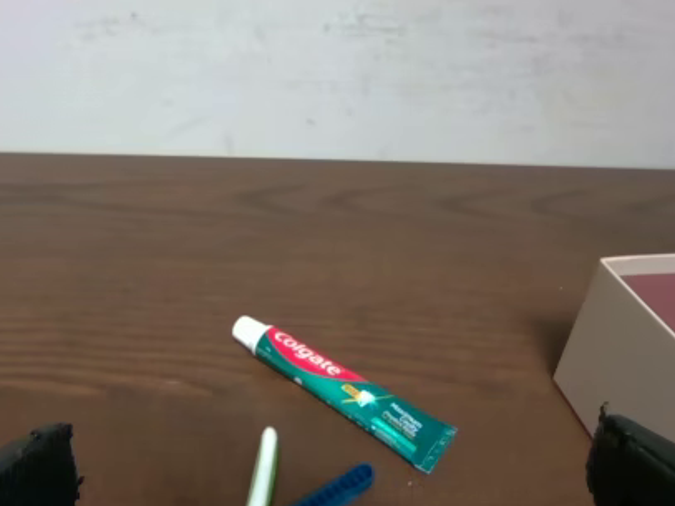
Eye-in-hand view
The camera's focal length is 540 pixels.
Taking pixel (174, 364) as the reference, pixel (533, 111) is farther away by 0.268 m.
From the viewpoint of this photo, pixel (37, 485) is 0.085 m away.
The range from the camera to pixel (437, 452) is 0.279 m.
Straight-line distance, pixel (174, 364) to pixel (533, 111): 0.471 m.
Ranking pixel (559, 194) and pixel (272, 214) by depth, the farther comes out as pixel (559, 194).
